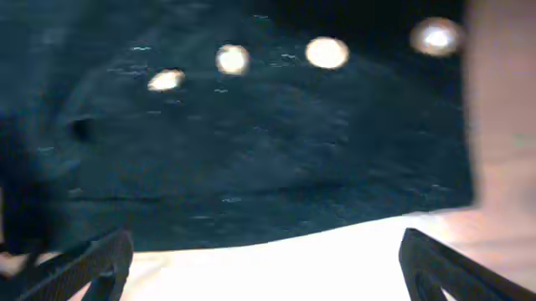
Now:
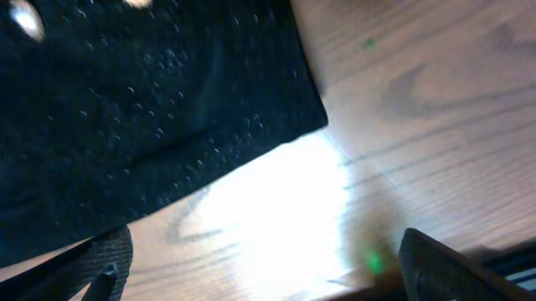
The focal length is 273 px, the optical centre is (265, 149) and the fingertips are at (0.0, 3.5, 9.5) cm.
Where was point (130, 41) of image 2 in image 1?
[303, 90]
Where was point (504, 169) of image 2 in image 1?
out of view
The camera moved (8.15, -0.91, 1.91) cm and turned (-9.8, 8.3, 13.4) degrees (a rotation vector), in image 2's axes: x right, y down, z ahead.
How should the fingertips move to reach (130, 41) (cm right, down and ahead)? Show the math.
In image 1: (303, 90)
Lens distortion: small
Corrected for the turn = (303, 90) rotated by (9.8, -8.3, -13.4) degrees = (243, 37)
Parallax in x = 243 - 130 = 113 px
Pixels from centre = 243 - 265 = -22 px
Depth = (focal length × move right - pixels from centre × move ahead) / parallax = (273 × 8.15 - (-22) × 1.91) / 113 = (2224.95 - (-42.02)) / 113 = 2266.97 / 113 = 20.1 cm
Right of the camera = (x - centre x) × depth / focal length = (130 - 265) × 20.1 / 273 = -9.9 cm
Down from the camera = (y - centre y) × depth / focal length = (41 - 149) × 20.1 / 273 = -8.0 cm
Offset = (right, down, depth) - fingertips = (-9.9, -8.0, 20.1) - (0.0, 3.5, 9.5) = (-9.9, -11.5, 10.6) cm
Is that point where the fingertips would close? no
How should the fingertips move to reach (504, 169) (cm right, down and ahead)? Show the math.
In image 1: out of view, so can't triangulate
Depth ≈ 22.0 cm
Right of the camera ≈ 19.6 cm
Down from the camera ≈ 1.6 cm
Offset = (right, down, depth) - fingertips = (19.6, 1.6, 22.0) - (0.0, 3.5, 9.5) = (19.6, -1.9, 12.5) cm
Is that point where the fingertips would close? no
